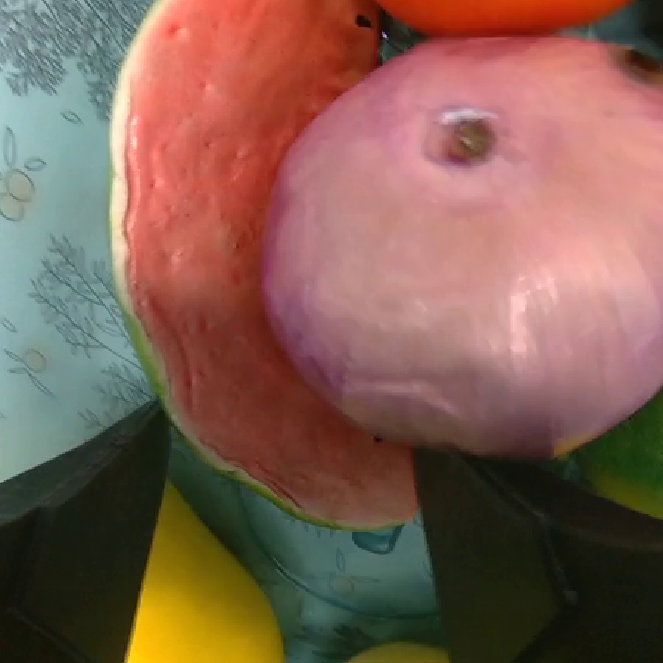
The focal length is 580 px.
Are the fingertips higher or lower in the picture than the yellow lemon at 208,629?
higher
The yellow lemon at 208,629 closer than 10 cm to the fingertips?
yes
